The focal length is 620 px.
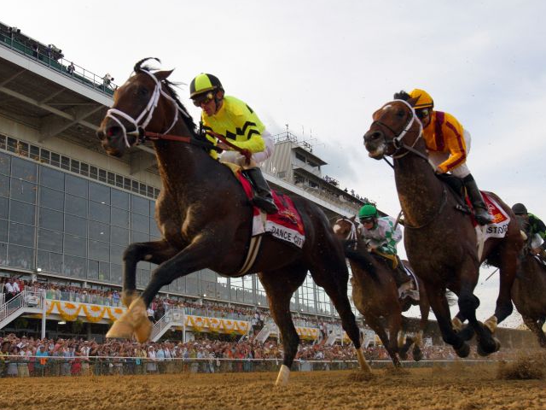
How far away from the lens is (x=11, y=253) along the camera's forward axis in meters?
27.5

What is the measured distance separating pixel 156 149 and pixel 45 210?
2565 centimetres

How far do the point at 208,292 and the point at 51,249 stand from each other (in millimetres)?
11525

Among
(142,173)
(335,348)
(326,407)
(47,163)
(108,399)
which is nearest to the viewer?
(326,407)

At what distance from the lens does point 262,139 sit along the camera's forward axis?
6.79m

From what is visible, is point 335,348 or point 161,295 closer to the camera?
point 335,348

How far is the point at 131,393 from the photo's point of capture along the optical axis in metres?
5.25

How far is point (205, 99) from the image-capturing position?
21.7 ft

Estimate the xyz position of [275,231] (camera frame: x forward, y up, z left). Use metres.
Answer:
(6.58, -0.28, -0.02)

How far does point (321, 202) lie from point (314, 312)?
8.91 m

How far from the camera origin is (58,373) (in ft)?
43.2

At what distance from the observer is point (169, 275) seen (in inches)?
209

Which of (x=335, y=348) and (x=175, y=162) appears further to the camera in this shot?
(x=335, y=348)

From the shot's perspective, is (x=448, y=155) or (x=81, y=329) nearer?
(x=448, y=155)

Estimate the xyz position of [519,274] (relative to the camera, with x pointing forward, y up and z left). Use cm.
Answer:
(1023, -113, -401)

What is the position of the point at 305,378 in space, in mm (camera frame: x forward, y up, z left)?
(8640, -2403, -453)

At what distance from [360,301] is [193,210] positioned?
16.7ft

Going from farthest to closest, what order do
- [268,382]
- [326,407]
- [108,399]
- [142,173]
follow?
[142,173]
[268,382]
[108,399]
[326,407]

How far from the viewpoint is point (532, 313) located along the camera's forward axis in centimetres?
1031

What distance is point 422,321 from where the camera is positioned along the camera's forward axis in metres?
11.6

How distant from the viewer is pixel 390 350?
33.3 ft

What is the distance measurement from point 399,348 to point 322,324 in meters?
29.6

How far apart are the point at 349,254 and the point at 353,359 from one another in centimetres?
1337
